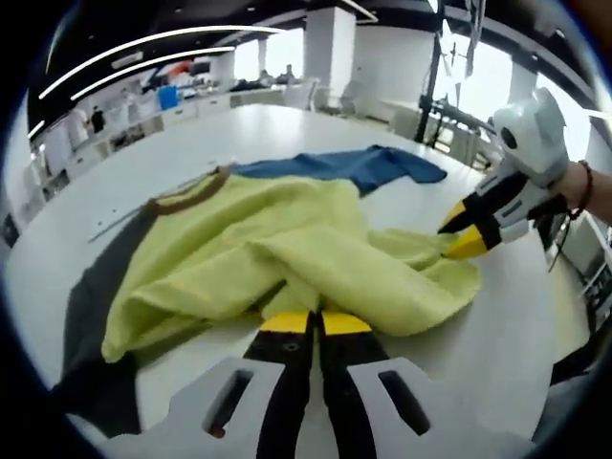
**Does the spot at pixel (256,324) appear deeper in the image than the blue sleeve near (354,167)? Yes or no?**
No

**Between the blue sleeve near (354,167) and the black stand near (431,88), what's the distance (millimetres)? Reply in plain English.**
distance from the blue sleeve near (354,167) to the black stand near (431,88) is roughly 608 millimetres

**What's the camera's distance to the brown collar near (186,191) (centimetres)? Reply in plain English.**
From the lens, the brown collar near (186,191) is about 23.6 centimetres away.

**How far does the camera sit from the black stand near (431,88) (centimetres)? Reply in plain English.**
The camera sees the black stand near (431,88) at a depth of 53.1 centimetres.

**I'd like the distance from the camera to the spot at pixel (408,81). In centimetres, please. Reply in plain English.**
Seen from the camera, the spot at pixel (408,81) lies at a depth of 305.7 centimetres.

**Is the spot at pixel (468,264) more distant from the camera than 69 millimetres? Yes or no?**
Yes

